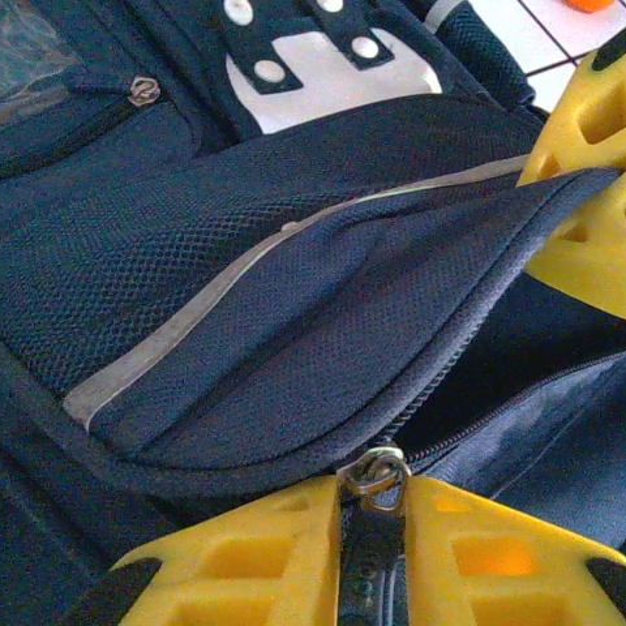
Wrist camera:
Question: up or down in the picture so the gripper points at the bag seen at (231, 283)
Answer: up

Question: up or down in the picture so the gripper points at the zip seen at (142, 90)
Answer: up

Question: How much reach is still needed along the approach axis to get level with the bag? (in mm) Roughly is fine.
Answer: 30

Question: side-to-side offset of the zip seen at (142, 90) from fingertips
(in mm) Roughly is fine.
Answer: left 96

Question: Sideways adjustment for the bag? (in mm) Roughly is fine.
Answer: left 29

